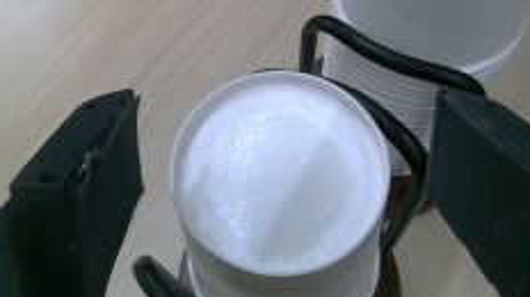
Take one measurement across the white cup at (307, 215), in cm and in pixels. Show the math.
True size ~ 4.8 cm
Edge pixels: (179, 215), (380, 215)
Apparent size = 380 - 179 = 201 px
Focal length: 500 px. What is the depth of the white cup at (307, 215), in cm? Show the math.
Depth = focal length * true size / apparent size = 500 * 4.8 / 201 = 11.9 cm
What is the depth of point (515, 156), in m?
0.074
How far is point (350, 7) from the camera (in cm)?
19.0
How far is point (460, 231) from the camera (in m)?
0.089
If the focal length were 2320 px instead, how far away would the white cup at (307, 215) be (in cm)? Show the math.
Depth = focal length * true size / apparent size = 2320 * 4.8 / 201 = 55.4 cm
